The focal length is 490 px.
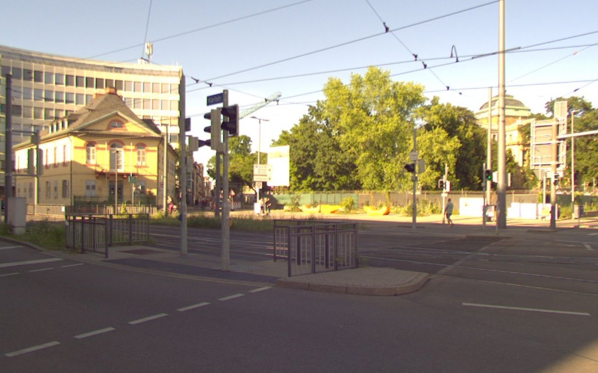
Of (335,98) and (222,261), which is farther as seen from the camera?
(335,98)

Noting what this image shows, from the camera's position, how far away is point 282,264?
9.93m

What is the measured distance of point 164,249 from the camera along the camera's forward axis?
1258 cm

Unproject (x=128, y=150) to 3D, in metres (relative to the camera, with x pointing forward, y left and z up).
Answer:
(57.02, 20.24, 4.10)

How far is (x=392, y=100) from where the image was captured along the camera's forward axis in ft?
231

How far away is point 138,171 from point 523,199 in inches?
1671

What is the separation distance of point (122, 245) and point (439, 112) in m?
73.3

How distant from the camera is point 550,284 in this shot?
27.8 ft

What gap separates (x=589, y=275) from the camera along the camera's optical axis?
9491 mm

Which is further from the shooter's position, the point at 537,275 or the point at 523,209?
the point at 523,209

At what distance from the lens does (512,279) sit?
887 centimetres

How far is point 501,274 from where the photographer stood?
9338 mm

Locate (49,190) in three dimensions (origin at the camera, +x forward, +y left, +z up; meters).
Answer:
(59.85, 31.37, -0.51)

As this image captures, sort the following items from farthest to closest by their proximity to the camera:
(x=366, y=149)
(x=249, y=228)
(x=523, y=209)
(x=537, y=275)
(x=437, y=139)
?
(x=366, y=149) > (x=437, y=139) > (x=523, y=209) > (x=249, y=228) > (x=537, y=275)

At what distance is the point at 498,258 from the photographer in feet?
40.1

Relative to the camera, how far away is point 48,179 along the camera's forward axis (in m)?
60.2

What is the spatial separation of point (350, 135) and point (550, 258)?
60.4 m

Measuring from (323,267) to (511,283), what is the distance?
3.21 meters

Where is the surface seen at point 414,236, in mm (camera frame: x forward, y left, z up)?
(18344, -4310, -1846)

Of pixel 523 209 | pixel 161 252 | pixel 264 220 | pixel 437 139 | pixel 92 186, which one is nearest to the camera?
pixel 161 252

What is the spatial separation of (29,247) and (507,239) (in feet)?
51.4

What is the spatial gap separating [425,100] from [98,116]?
48.0 m

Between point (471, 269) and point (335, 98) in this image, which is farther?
point (335, 98)
